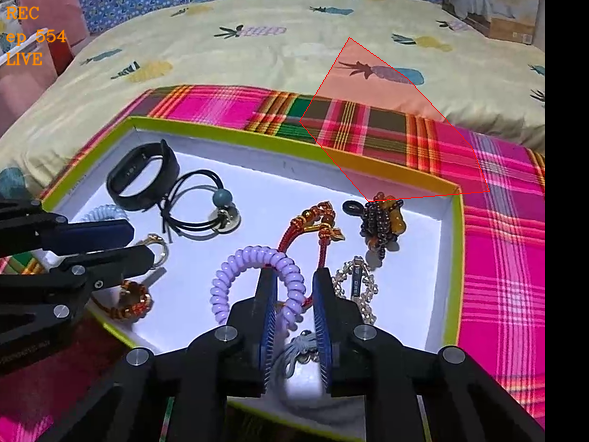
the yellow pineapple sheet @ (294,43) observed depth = 23 in
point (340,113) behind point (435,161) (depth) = 2 in
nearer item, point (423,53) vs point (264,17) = point (423,53)
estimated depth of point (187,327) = 6 in
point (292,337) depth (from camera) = 5 in
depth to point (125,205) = 8 in
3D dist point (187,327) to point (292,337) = 2 in
